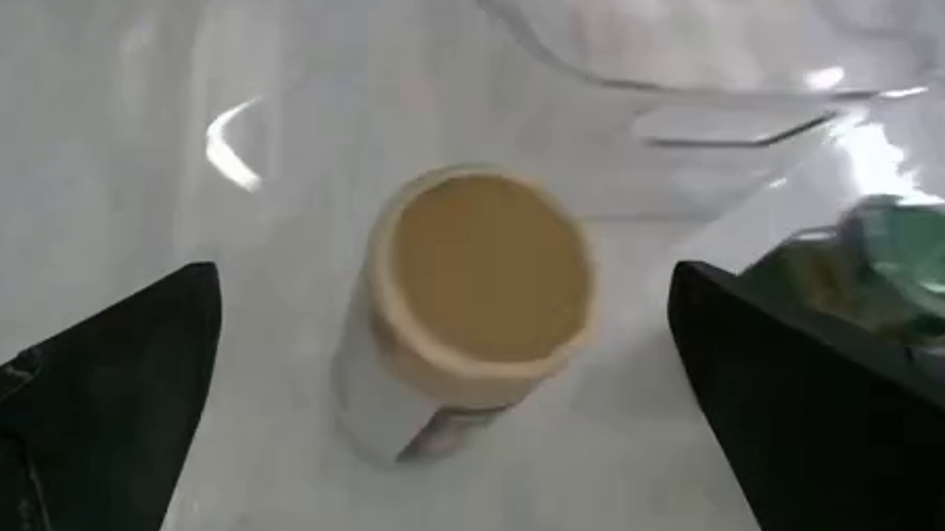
Question: how far ahead of the gripper tips is the green-lidded jar seen at 900,270 along its axis
Answer in centimeters.
Answer: 7.8 centimetres forward.

Question: If the hand keeps moving straight where it points, how far until the fingertips are level with the tan-lidded jar seen at 473,291? Answer in centimeters.
Answer: 4.7 centimetres along the approach axis.

Question: Left of the end effector or right of it, where's the green-lidded jar seen at 900,270?
Answer: From what I can see, right.

